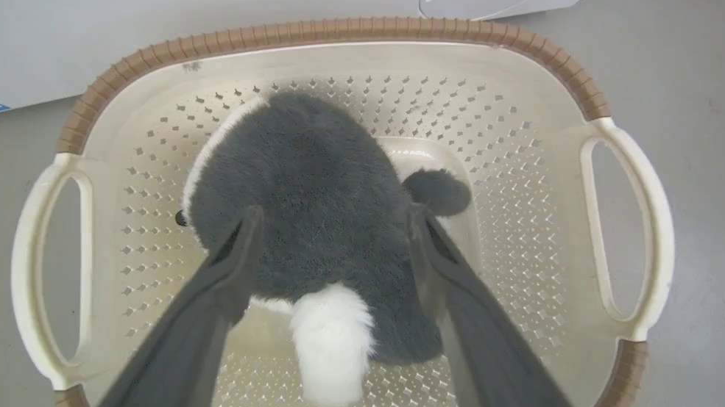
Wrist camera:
Next: the point at (699, 134) or the point at (250, 48), which is closer to the camera?
The point at (250, 48) is nearer the lens.
distance camera the point at (193, 134)
(Unit: meters)
Roughly 0.257 m.
For my depth test, please say which of the point at (157, 245) and the point at (645, 57) is the farther object.
That's the point at (645, 57).
The point at (49, 48) or the point at (656, 239): which one is nearer the camera?
That's the point at (656, 239).
